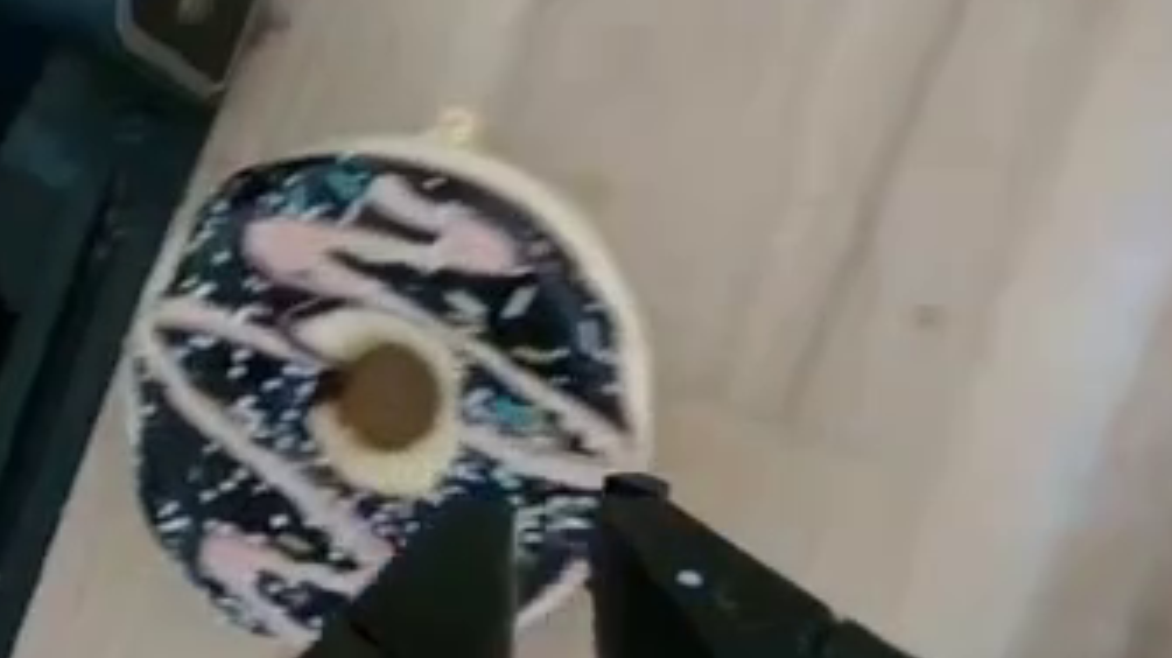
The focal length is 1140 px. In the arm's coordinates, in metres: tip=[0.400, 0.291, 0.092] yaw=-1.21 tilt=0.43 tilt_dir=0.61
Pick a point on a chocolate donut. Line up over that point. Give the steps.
Chocolate donut: at (383, 390)
Where the gripper would land: (558, 463)
Offset right in the image ≈ -0.026 m
Offset up in the image ≈ 0.012 m
Image right, in the arm's axes = (cos(yaw), sin(yaw)) = (cos(-1.21), sin(-1.21)) = (0.353, -0.936)
Image up, in the arm's axes = (-sin(yaw), cos(yaw)) = (0.936, 0.353)
Move = offset right × image right + offset up × image up = -0.026 × (0.353, -0.936) + 0.012 × (0.936, 0.353) = (0.002, 0.029) m
Goal = tip + move = (0.400, 0.291) + (0.002, 0.029) = (0.402, 0.320) m
Distance to move = √(0.002² + 0.029²) = 0.029 m
Lined up already (within 0.02 m)? 0.029 ≥ 0.02, so no
